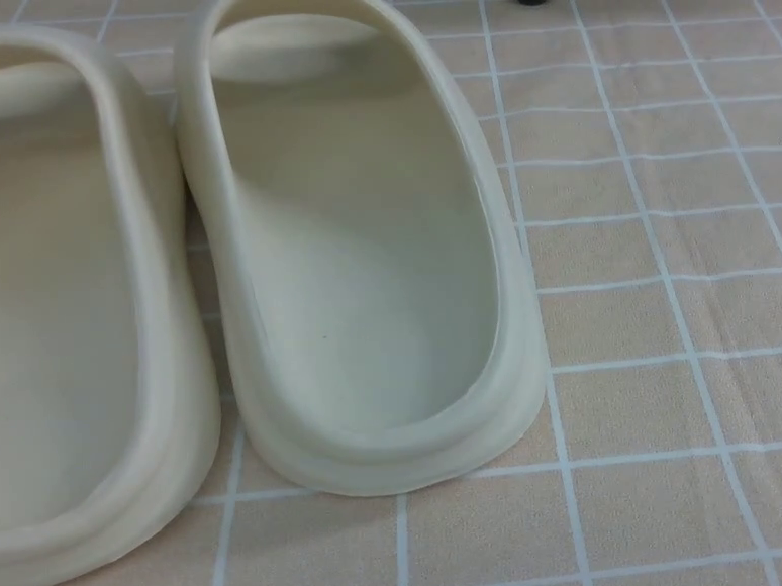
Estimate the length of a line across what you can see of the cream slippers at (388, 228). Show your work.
True size ≈ 9.1 cm
Endpoints: (216, 267), (505, 202)
Apparent size = √((505 - 216)² + (267 - 202)²) = 296 px
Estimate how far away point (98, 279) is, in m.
0.303
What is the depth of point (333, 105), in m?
0.368
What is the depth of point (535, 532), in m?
0.251
